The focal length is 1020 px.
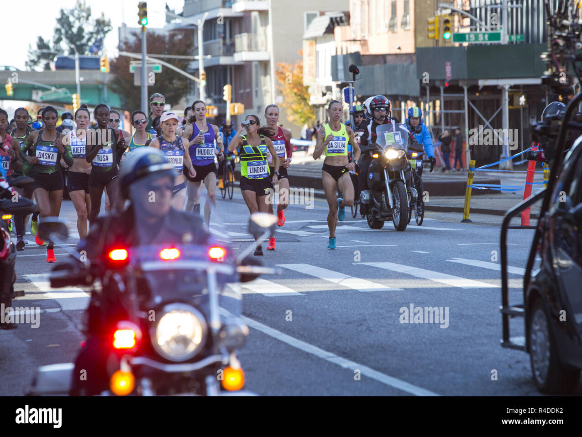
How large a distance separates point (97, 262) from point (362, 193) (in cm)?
1308

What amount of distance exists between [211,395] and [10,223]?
8.21 metres

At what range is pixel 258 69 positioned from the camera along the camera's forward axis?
256ft

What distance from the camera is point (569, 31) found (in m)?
7.42

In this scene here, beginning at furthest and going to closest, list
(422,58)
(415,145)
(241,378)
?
(422,58) > (415,145) > (241,378)

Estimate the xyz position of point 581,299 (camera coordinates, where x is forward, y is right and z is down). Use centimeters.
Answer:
(568, 162, 45)

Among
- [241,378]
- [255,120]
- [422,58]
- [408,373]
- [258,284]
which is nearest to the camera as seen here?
[241,378]

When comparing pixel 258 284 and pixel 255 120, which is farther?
pixel 255 120

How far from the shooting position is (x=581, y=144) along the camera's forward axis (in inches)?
242

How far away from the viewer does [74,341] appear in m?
8.39

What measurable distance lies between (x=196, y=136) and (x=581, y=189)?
9.99 metres

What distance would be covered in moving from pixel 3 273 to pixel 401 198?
10160mm

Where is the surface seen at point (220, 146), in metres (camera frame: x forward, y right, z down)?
(23.12, -1.60, -1.63)

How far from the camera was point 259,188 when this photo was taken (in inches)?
574

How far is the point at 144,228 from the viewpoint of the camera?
4.93 metres

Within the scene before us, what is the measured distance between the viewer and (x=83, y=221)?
1368 centimetres

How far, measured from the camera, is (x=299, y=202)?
27.3m

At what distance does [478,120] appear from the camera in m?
41.1

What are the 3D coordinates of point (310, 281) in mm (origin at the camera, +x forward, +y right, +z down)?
(11625, 219, 724)

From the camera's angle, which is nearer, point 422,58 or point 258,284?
point 258,284

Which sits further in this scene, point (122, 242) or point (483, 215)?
point (483, 215)

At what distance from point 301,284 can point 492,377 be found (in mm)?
4814

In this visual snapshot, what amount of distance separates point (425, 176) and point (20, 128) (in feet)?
62.5
